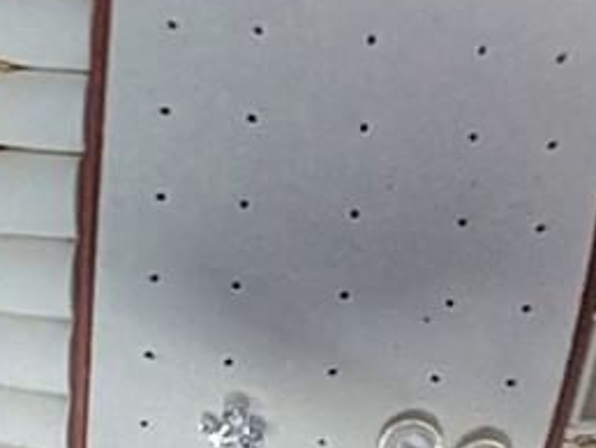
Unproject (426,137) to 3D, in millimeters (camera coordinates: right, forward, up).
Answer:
(21, 131, 14)

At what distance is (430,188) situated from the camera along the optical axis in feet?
0.44

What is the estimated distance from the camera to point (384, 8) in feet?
0.41

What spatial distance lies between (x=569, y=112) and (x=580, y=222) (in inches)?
0.76

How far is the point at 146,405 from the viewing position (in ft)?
0.46

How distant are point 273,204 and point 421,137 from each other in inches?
1.07

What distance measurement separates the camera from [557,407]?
0.14 metres

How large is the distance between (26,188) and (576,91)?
0.10 metres

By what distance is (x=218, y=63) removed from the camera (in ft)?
0.42

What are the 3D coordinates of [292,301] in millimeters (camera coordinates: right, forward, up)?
(-1, 137, -13)

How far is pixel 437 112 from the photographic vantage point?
0.13 m

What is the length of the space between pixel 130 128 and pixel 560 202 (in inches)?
2.95

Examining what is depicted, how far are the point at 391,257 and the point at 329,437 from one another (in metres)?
0.04

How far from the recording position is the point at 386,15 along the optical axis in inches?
4.95

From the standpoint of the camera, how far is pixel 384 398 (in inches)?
5.59

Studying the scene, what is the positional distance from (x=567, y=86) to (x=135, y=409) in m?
0.10

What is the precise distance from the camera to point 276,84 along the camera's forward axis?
12.8 cm

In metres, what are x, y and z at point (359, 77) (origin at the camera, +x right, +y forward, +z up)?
(0.010, 0.128, 0.024)
